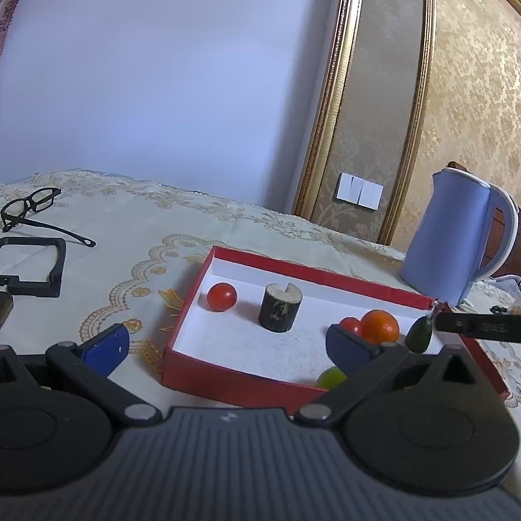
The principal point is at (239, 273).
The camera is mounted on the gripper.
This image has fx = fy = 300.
Q1. Give me the signed offset of the blue kettle from the camera along each of the axes x right, y down, z forward, in m.
A1. (0.371, 0.001, 0.412)

